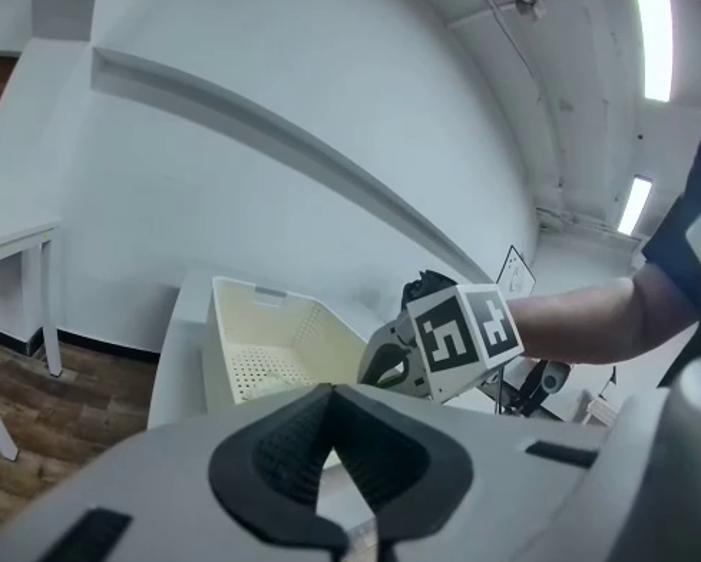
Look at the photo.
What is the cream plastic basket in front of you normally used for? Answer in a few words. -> Storing or carrying items
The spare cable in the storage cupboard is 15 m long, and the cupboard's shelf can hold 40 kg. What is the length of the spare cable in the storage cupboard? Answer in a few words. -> 15 m
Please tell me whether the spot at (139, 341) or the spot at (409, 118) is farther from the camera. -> spot at (409, 118)
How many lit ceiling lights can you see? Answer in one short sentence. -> There are two lit ceiling lights in view.
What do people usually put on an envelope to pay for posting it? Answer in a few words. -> A postage stamp
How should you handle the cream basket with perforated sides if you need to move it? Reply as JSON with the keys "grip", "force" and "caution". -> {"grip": "hold it by the rim or handle opening", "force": "gentle but firm", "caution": "keep it level so nothing inside spills"}
